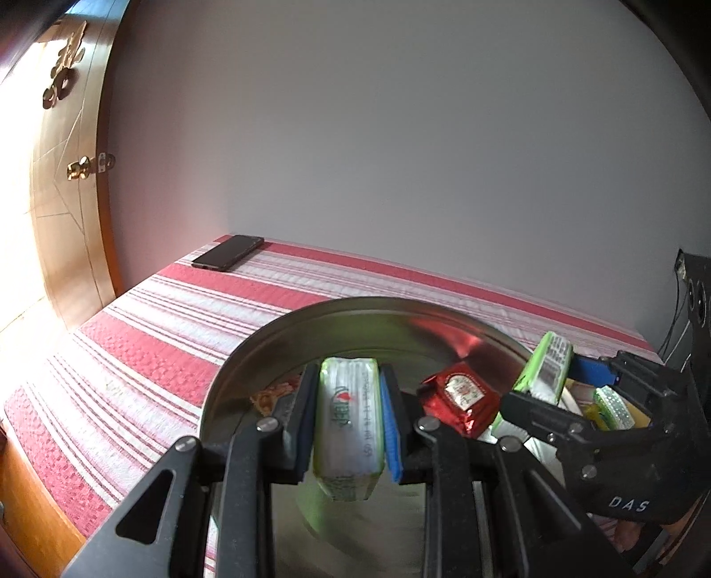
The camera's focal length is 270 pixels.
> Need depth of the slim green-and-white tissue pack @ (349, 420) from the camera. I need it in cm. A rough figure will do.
Around 10 centimetres
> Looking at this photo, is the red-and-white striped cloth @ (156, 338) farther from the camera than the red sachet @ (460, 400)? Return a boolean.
True
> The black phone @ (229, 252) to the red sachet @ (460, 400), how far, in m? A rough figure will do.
Around 0.42 metres
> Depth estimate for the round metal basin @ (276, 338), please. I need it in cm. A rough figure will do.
Around 20 centimetres
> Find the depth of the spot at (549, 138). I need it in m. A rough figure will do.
Around 0.32 metres
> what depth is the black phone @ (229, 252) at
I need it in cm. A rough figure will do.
Around 43 centimetres
